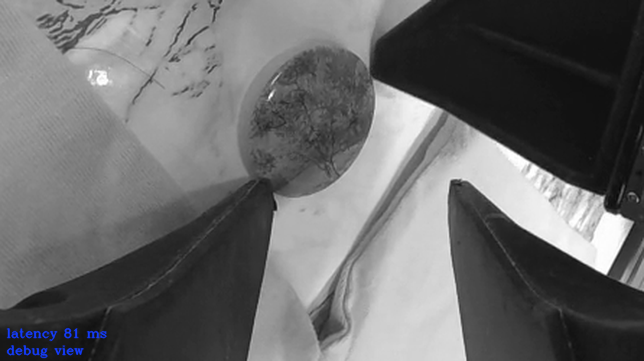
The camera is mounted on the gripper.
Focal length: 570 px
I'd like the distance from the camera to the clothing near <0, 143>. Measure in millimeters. around 104mm
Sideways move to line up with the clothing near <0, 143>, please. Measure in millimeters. left: 64mm
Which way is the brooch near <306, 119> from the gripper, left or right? left
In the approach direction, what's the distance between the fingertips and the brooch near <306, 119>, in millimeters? around 17mm
